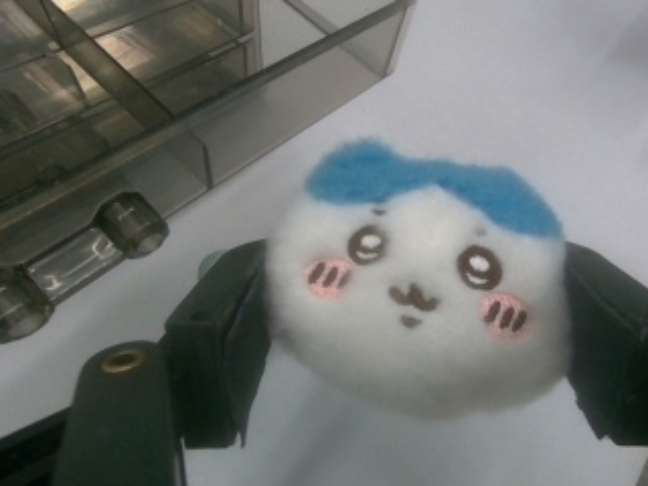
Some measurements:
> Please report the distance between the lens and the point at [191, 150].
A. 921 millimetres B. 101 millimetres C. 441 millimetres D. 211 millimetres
B
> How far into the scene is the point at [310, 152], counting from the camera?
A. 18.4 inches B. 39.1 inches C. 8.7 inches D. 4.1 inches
C
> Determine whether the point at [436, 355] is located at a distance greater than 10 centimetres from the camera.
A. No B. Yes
A
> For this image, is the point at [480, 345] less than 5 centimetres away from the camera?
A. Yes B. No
B
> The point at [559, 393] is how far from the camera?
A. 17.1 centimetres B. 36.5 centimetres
A
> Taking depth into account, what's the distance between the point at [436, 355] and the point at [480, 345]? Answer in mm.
8 millimetres
